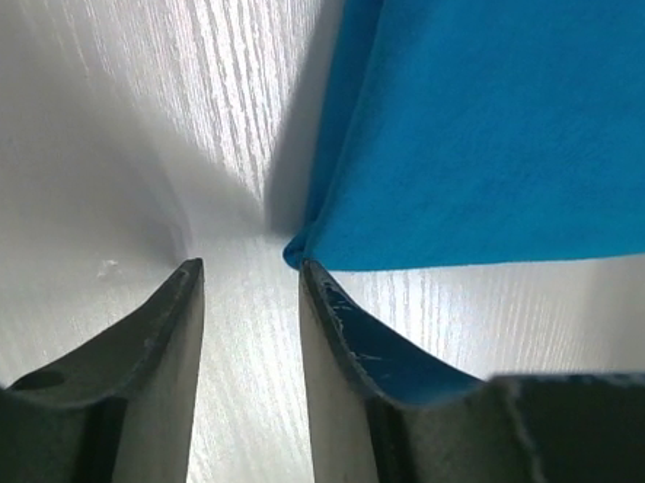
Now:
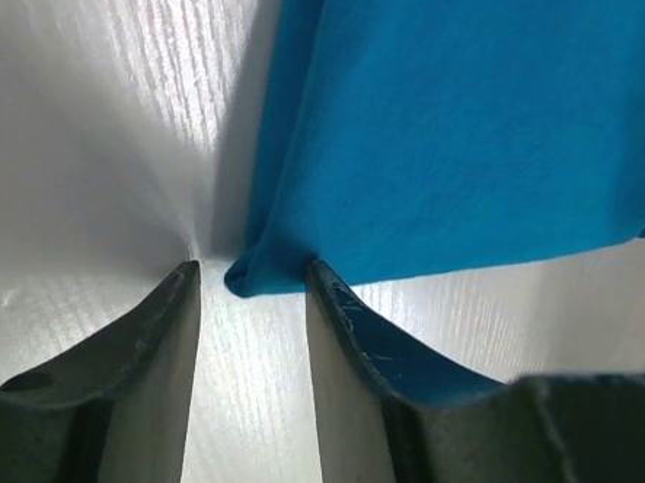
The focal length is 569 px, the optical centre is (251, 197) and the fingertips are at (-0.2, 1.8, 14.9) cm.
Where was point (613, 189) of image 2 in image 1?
out of view
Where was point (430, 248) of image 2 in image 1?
[482, 235]
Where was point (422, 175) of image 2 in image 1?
[477, 159]
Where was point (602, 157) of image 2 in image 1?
out of view
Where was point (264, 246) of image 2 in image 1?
[321, 221]
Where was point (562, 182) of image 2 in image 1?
[622, 180]
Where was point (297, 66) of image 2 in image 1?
[359, 50]
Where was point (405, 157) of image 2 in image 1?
[461, 140]
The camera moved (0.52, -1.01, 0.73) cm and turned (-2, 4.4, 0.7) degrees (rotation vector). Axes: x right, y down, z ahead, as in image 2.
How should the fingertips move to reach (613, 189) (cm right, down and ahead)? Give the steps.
In image 1: out of view, so can't triangulate
Depth by eye ≈ 20.9 cm
Right of the camera ≈ 13.5 cm
Down from the camera ≈ -0.3 cm
Offset = (right, down, depth) − fingertips = (13.5, -0.3, 20.9) − (-0.2, 1.8, 14.9) = (13.7, -2.1, 6.0) cm
Would the fingertips close on that exact spot? no
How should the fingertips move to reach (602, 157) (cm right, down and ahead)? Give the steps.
In image 1: out of view, so can't triangulate
Depth by eye ≈ 19.5 cm
Right of the camera ≈ 12.2 cm
Down from the camera ≈ -1.4 cm
Offset = (right, down, depth) − fingertips = (12.2, -1.4, 19.5) − (-0.2, 1.8, 14.9) = (12.4, -3.2, 4.6) cm
Would the fingertips close on that exact spot? no
